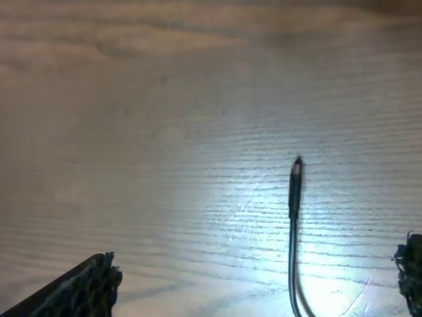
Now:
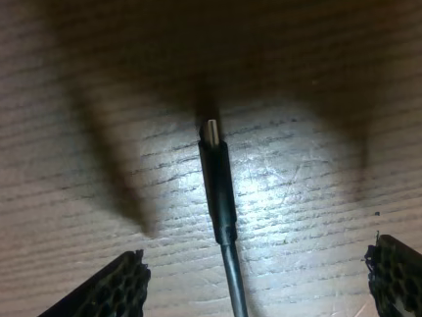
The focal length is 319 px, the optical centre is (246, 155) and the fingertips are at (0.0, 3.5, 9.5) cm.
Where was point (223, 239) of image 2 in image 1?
[292, 226]
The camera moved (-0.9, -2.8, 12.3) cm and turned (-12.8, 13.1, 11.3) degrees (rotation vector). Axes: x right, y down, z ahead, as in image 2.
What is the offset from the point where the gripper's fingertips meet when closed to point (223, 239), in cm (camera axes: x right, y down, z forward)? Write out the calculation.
Match in image 1: (292, 226)
Lens distortion: small
Without the rotation = (292, 226) rotated by (12.8, -13.1, -11.3) degrees = (224, 151)
Shift in y = 151 - 239 = -88 px
Pixels from centre = 151 - 155 = -4 px
Depth = (focal length * move down - pixels from centre * move ahead) / shift = (319 * (-2.8) - (-4) * 12.3) / (-88) = (-893.2 - (-49.2)) / (-88) = -844 / (-88) = 9.6 cm
Right of the camera = (x - centre x) * depth / focal length = (223 - 246) * 9.6 / 319 = -0.7 cm
Down from the camera = (y - centre y) * depth / focal length = (239 - 155) * 9.6 / 319 = 2.5 cm
Offset = (right, down, depth) - fingertips = (-0.7, 2.5, 9.6) - (0.0, 3.5, 9.5) = (-0.7, -1.0, 0.1) cm
Between the fingers? yes
